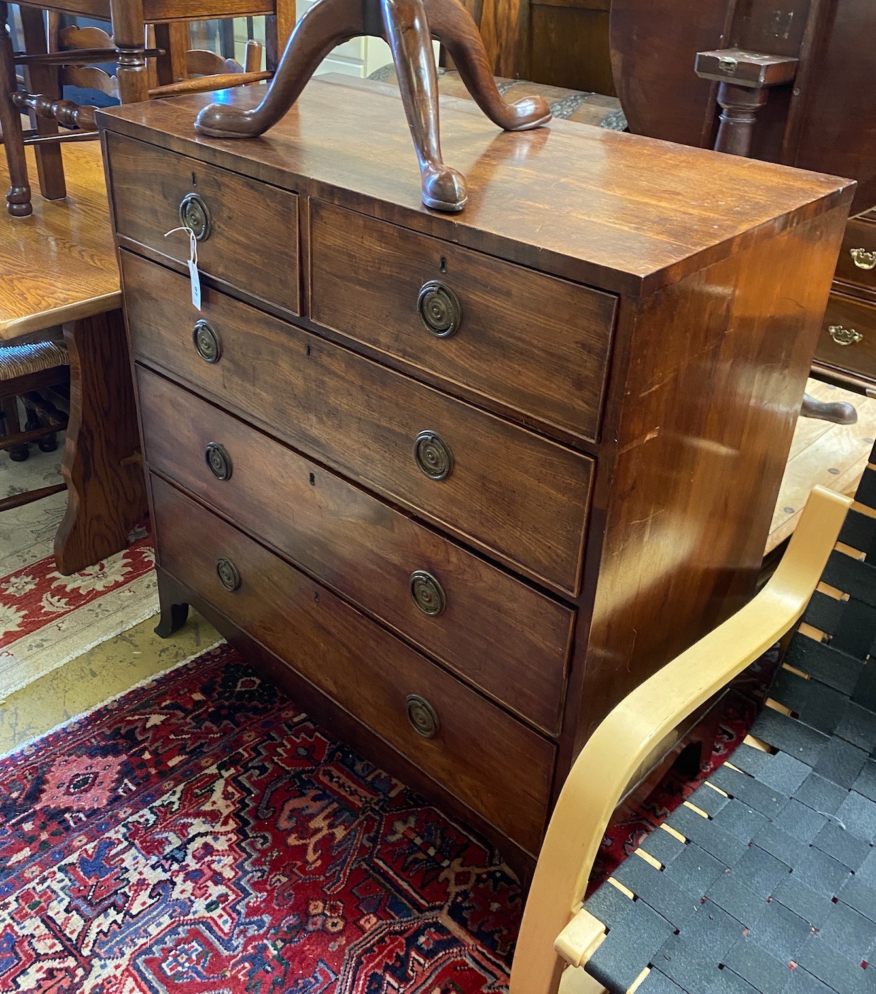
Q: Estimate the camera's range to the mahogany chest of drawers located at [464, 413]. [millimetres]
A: about 1948 mm
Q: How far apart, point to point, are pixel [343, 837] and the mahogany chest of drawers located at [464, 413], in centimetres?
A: about 85.0 cm
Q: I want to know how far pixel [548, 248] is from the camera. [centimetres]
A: about 176.9 cm
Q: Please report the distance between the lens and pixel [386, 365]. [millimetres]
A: about 2026 mm
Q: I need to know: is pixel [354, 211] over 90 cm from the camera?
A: yep
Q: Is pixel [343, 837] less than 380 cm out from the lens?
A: yep
